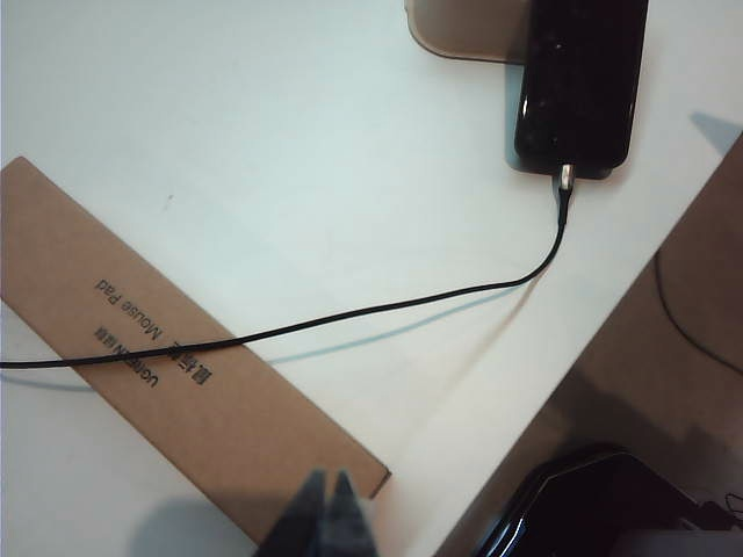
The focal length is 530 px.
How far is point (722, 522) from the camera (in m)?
0.88
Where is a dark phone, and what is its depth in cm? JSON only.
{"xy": [584, 49], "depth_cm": 37.9}
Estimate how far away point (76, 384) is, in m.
0.34
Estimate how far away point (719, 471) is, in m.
1.03
